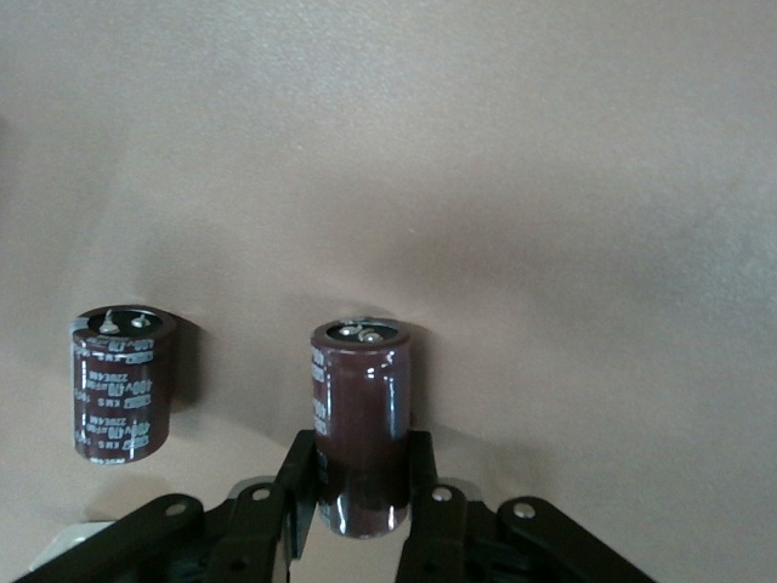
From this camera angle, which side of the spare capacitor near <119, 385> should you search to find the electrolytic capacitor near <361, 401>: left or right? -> Right
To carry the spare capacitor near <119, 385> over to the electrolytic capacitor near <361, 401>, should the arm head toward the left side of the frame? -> No
